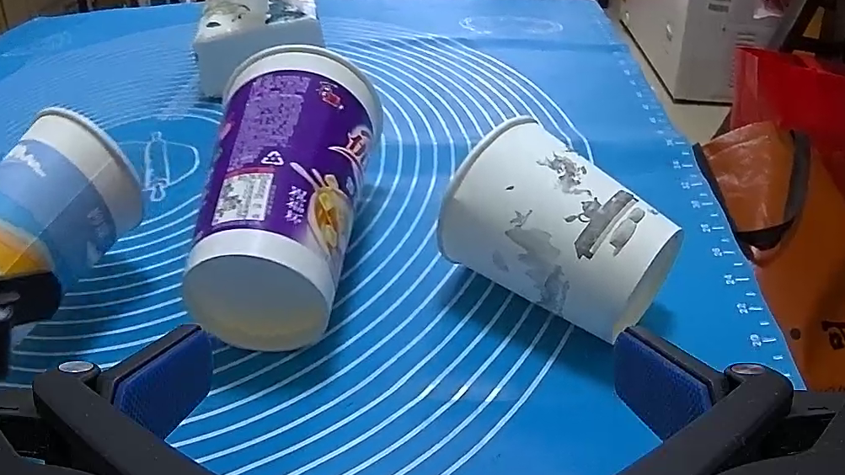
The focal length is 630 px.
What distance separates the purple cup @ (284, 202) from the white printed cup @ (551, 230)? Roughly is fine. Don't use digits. ninety-four millimetres
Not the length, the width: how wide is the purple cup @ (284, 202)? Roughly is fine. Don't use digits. fifty-eight millimetres
